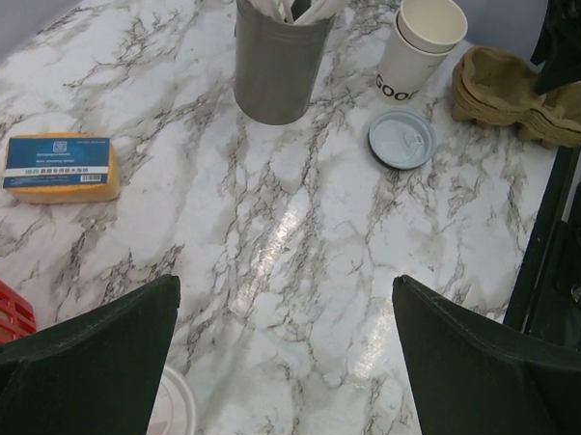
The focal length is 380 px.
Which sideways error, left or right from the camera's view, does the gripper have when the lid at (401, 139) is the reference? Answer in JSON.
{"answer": "left"}

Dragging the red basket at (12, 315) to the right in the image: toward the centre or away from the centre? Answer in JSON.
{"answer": "toward the centre"}

